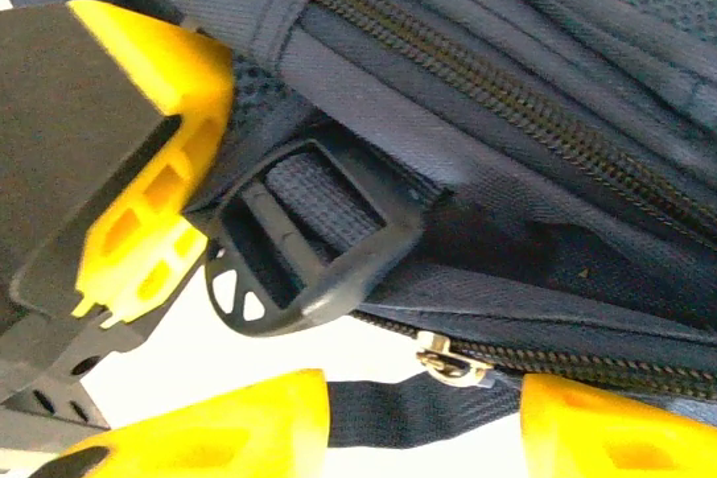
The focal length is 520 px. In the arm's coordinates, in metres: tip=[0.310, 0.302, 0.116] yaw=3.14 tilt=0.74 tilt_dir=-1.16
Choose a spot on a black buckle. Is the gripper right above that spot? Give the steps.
Black buckle: pixel (310, 247)
Where the gripper would land: (436, 394)
Offset right in the image ≈ -0.018 m
Offset up in the image ≈ 0.027 m
Image right, in the arm's axes = (cos(yaw), sin(yaw)) = (cos(3.14), sin(3.14)) = (-1.000, 0.002)
Image up, in the arm's axes = (-sin(yaw), cos(yaw)) = (-0.002, -1.000)
Move = offset right × image right + offset up × image up = -0.018 × (-1.000, 0.002) + 0.027 × (-0.002, -1.000) = (0.018, -0.027) m
New position = tip + move = (0.310, 0.302) + (0.018, -0.027) = (0.328, 0.275) m
Length of the move = √(0.018² + (-0.027)²) = 0.032 m
Lined up (within 0.02 m)? 0.032 ≥ 0.02, so no
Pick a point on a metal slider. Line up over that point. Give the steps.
Metal slider: pixel (449, 358)
Where the gripper would land: (436, 394)
Offset right in the image ≈ 0.003 m
Offset up in the image ≈ 0.007 m
Image right, in the arm's axes = (cos(yaw), sin(yaw)) = (cos(3.14), sin(3.14)) = (-1.000, 0.002)
Image up, in the arm's axes = (-sin(yaw), cos(yaw)) = (-0.002, -1.000)
Move = offset right × image right + offset up × image up = 0.003 × (-1.000, 0.002) + 0.007 × (-0.002, -1.000) = (-0.003, -0.007) m
New position = tip + move = (0.310, 0.302) + (-0.003, -0.007) = (0.307, 0.295) m
Length of the move = √((-0.003)² + (-0.007)²) = 0.008 m
Lined up before the move (within 0.02 m)? 0.008 < 0.02, so yes
